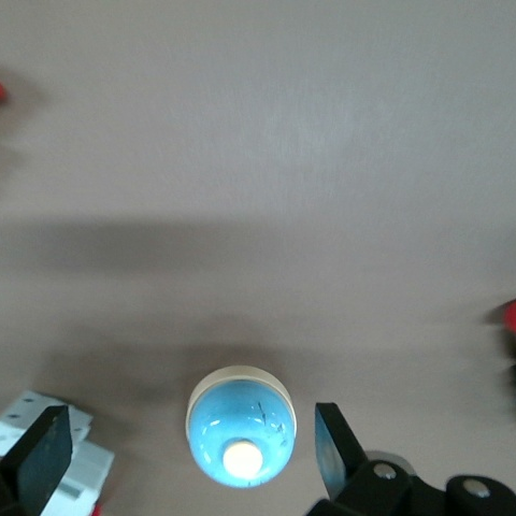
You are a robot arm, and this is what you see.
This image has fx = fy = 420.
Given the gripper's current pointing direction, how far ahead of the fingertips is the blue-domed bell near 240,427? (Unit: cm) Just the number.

4.4

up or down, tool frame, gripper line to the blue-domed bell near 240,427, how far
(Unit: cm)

3.1 down

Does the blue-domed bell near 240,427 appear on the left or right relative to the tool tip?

right

